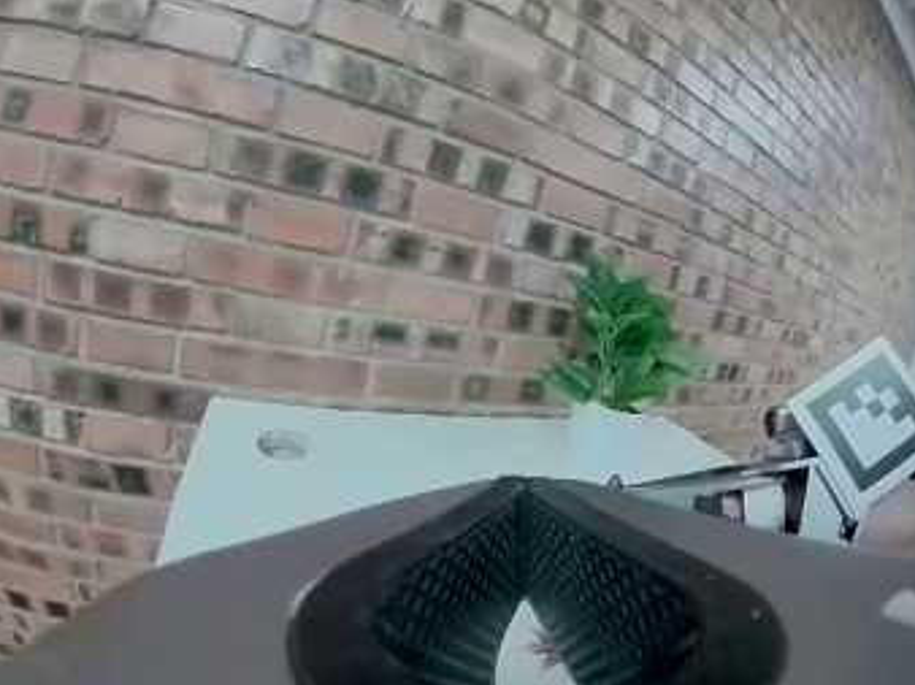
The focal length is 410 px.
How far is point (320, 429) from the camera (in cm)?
44.4
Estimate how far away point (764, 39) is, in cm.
74.9
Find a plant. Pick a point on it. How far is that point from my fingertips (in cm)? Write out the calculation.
Where the fingertips would meet: pixel (544, 477), depth: about 11.0 cm
Plant: pixel (629, 358), depth: about 52.6 cm
Ahead = object depth - fingertip depth = 52.6 - 11.0 = 41.6 cm
Right of the fingertips: about 14.2 cm
Down from the fingertips: about 3.8 cm
Straight-line distance = sqrt(ahead^2 + right^2 + down^2) = sqrt(41.6^2 + 14.2^2 + 3.8^2) = 44.1 cm
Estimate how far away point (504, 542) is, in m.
0.10
